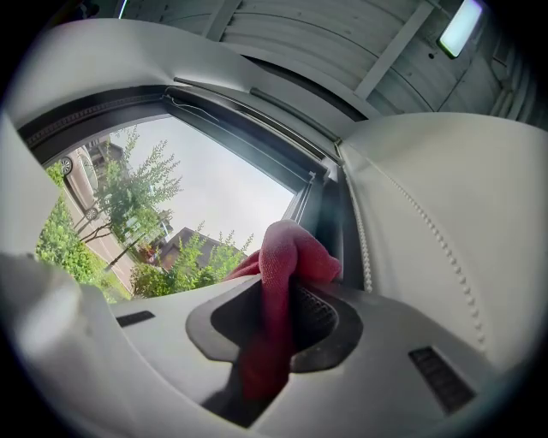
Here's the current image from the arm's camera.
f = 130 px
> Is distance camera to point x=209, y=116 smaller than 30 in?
yes
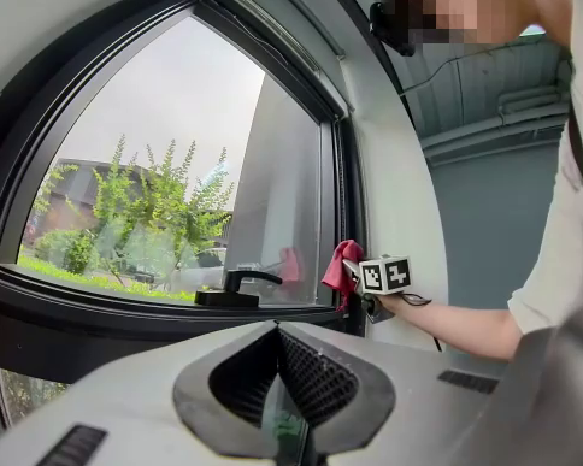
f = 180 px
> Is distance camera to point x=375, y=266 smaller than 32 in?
yes
